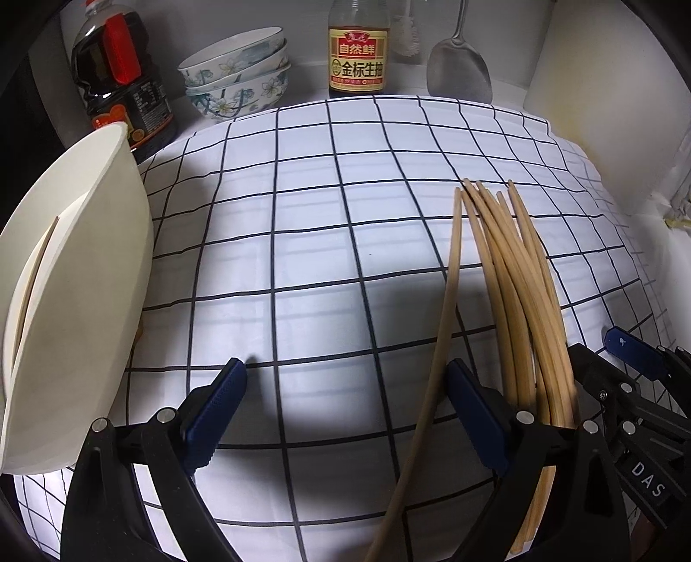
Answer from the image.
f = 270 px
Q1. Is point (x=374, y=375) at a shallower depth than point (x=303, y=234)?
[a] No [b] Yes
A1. b

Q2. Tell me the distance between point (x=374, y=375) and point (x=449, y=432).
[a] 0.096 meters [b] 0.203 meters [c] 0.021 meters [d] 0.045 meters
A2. d

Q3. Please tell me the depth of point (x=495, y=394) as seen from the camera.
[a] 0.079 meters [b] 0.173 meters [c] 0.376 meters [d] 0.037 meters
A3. a

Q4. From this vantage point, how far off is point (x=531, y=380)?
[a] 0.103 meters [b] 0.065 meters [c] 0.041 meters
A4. a

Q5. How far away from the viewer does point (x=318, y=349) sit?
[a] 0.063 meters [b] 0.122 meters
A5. b

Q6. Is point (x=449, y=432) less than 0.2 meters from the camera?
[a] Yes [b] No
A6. a

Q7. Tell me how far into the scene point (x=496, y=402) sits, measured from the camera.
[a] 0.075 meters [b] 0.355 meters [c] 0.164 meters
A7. a

